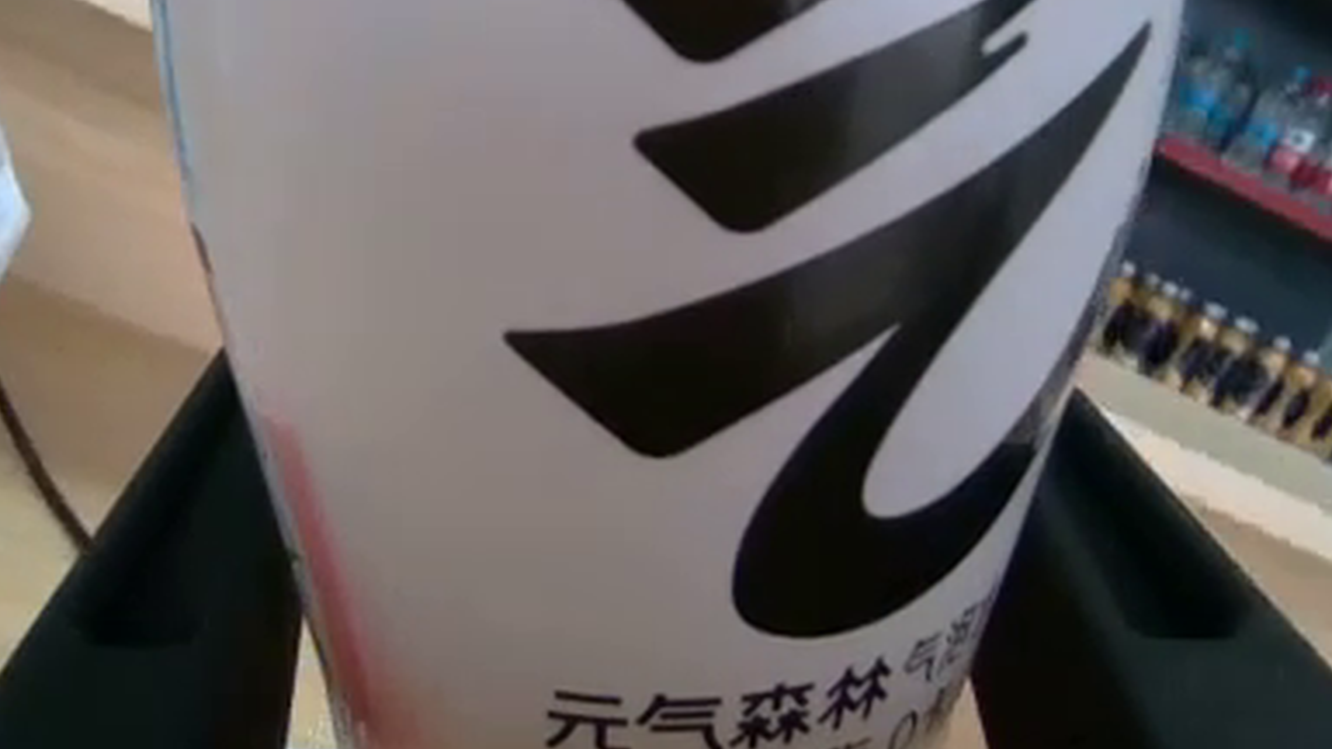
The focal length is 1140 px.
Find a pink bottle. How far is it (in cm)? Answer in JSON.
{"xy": [681, 244], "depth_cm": 5.8}
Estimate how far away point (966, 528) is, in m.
0.075
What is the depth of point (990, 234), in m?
0.063
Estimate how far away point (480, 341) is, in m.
0.062
